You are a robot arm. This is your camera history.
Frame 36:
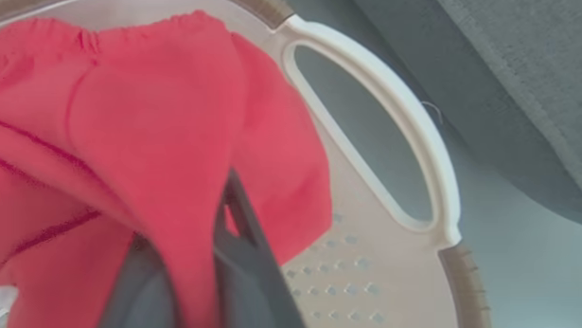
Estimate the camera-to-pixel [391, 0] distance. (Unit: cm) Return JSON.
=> {"estimate_cm": 28.9}
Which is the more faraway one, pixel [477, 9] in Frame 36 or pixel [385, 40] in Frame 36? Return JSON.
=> {"estimate": "pixel [385, 40] in Frame 36"}
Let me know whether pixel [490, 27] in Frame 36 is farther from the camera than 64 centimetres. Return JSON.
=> {"estimate": false}
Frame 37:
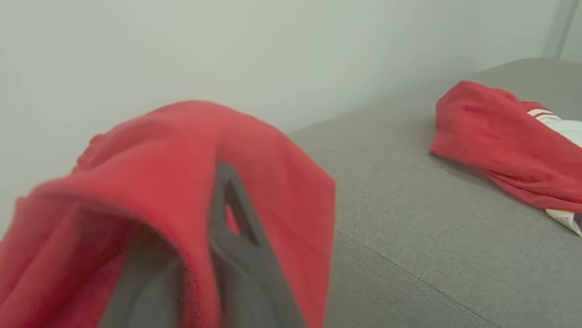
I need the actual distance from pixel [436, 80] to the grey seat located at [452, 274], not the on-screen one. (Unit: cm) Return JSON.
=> {"estimate_cm": 87.2}
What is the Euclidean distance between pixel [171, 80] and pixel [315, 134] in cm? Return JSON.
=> {"estimate_cm": 22.1}
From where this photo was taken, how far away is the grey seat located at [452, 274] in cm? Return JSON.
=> {"estimate_cm": 44.3}
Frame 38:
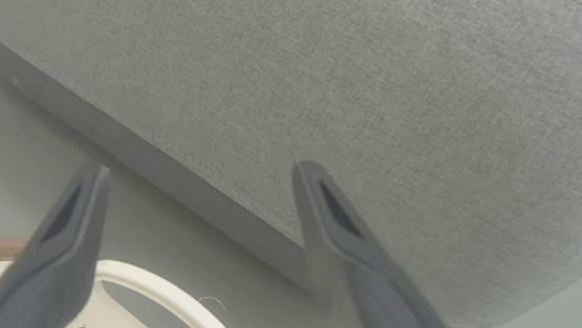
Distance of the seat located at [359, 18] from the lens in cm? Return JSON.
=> {"estimate_cm": 25.8}
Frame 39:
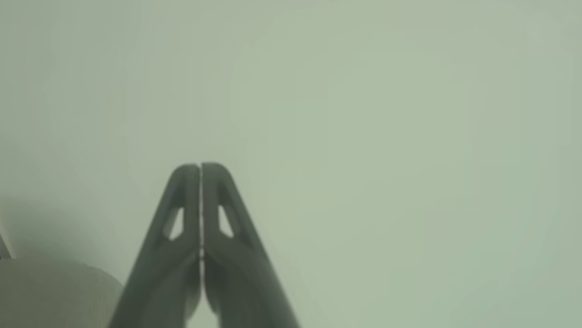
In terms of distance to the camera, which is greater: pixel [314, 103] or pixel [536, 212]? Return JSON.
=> {"estimate": "pixel [536, 212]"}
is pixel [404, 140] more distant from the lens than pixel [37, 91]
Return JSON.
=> {"estimate": true}
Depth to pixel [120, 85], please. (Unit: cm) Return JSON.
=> {"estimate_cm": 64.1}
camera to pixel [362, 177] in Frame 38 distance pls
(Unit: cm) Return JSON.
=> {"estimate_cm": 29.9}
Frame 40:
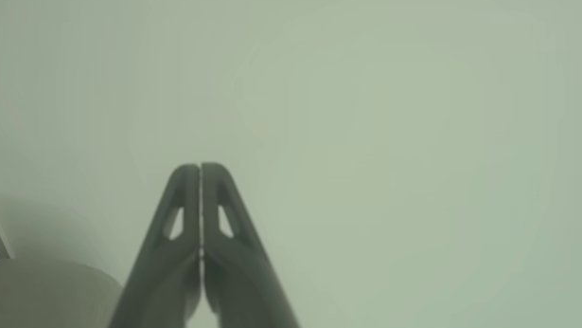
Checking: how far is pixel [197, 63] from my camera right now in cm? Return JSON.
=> {"estimate_cm": 63.3}
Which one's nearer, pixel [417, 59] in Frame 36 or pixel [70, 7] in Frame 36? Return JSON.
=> {"estimate": "pixel [70, 7] in Frame 36"}
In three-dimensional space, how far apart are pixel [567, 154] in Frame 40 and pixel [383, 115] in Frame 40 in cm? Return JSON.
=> {"estimate_cm": 29.7}
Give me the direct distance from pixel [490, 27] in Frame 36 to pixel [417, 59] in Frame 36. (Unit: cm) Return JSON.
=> {"estimate_cm": 4.9}
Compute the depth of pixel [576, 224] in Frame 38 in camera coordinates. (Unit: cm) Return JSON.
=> {"estimate_cm": 28.0}
